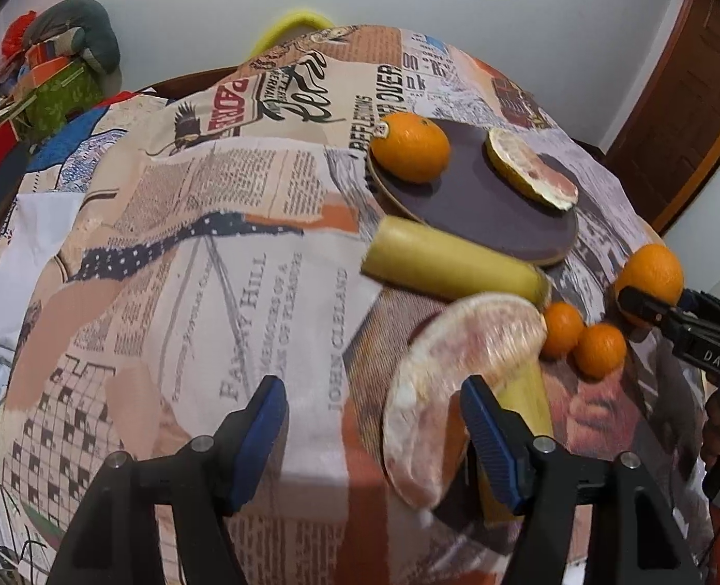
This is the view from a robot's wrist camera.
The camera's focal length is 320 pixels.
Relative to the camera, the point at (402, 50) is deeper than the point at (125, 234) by 0.264 m.
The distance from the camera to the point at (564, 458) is 0.060 m.
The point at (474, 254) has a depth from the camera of 0.168 m.
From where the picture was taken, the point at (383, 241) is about 0.167 m away.
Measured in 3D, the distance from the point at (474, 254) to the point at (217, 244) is 0.149 m.
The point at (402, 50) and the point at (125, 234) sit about 0.553 m from each other.
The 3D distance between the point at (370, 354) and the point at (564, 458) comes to 0.106 m.
